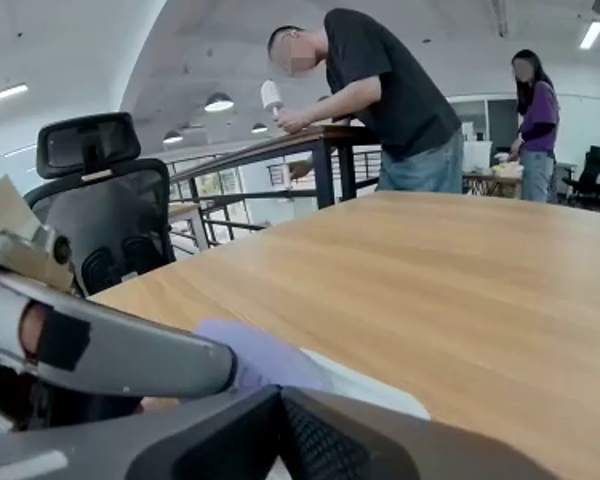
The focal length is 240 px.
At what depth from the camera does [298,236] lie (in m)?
0.49

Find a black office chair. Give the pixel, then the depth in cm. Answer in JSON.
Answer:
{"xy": [92, 210], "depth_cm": 60.8}

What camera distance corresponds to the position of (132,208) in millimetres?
715

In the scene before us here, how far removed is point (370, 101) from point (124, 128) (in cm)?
81.4

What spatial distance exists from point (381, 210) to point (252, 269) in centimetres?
39.7

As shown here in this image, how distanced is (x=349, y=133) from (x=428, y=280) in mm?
778

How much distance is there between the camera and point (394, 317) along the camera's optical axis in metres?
0.21

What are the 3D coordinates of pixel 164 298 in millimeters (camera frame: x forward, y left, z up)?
(299, 190, -79)

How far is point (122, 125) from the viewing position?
2.039ft

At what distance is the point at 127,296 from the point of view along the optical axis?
12.34 inches

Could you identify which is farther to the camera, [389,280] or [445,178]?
[445,178]

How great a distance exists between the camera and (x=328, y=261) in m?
0.35

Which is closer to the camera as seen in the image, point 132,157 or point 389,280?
point 389,280

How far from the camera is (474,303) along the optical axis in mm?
206

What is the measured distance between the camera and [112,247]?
68.8 cm

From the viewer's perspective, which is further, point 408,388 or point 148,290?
point 148,290

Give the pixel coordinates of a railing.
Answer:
(247, 164)

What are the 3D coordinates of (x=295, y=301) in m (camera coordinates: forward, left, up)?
(0.257, 0.005, -0.067)

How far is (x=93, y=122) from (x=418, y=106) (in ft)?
3.40
